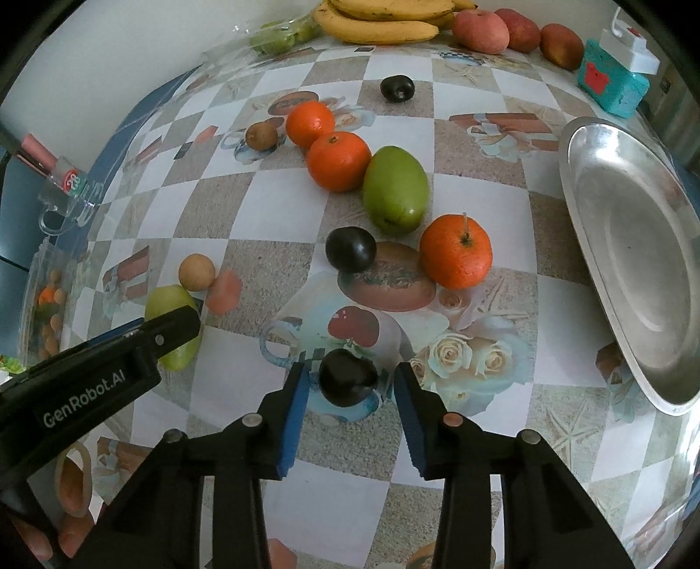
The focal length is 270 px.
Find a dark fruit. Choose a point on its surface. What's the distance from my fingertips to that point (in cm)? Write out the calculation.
Where the fingertips would meet: at (350, 374), depth ~ 12.9 cm
Dark fruit: at (346, 378), depth ~ 11.6 cm
Forward = object depth - fingertip depth = 11.6 - 12.9 = -1.3 cm
Right of the fingertips ~ -0.2 cm
Down from the fingertips ~ -0.2 cm
Total distance = sqrt(forward**2 + right**2 + down**2) = sqrt((-1.3)**2 + (-0.2)**2 + (-0.2)**2) = 1.3 cm
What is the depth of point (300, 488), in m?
0.122
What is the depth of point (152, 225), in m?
0.201
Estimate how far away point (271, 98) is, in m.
0.215
